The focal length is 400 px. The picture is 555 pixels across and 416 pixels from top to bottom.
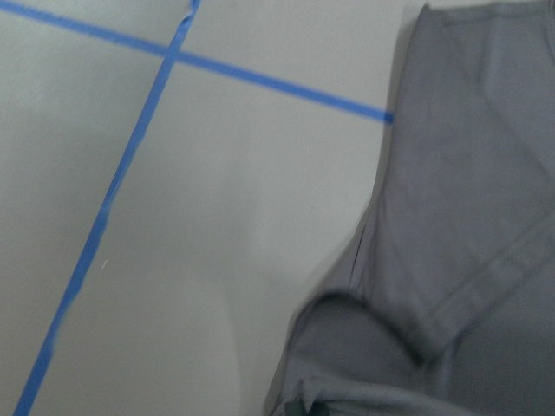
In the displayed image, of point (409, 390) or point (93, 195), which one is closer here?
point (409, 390)

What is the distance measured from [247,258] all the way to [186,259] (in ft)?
0.146

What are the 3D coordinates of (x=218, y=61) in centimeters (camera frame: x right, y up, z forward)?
(-4.8, 12.2, 33.0)

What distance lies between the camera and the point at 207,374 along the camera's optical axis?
27.5cm

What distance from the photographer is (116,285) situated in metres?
0.287

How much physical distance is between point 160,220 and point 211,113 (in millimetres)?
93

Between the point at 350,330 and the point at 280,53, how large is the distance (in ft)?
0.737

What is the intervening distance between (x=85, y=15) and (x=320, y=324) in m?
0.314

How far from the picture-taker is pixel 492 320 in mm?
272

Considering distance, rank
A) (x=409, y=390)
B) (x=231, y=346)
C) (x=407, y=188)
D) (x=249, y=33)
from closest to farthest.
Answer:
(x=409, y=390) → (x=231, y=346) → (x=407, y=188) → (x=249, y=33)

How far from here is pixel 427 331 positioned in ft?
0.875

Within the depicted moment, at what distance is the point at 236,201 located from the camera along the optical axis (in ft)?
0.995

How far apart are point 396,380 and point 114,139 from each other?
0.266 m

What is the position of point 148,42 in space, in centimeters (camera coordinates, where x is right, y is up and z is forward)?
(-10.6, 13.9, 33.2)

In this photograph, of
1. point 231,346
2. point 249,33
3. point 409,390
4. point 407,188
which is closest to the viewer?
point 409,390

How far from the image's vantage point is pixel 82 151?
0.308 meters

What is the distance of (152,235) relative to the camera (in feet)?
0.970

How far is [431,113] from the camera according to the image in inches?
12.49

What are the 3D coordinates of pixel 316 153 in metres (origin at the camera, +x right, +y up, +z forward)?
(0.030, 0.044, 0.313)

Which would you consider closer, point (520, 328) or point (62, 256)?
point (520, 328)

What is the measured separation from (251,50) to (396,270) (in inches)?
8.26

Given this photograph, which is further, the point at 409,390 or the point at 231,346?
the point at 231,346

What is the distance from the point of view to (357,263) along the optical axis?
0.947ft
